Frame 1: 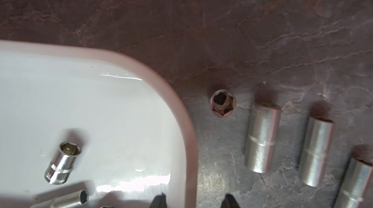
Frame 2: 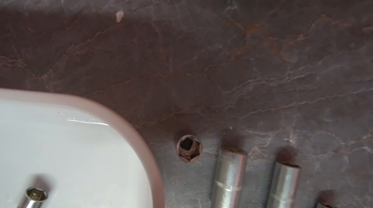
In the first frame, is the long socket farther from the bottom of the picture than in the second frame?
Yes.

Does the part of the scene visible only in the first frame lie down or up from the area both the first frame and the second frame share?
Down.

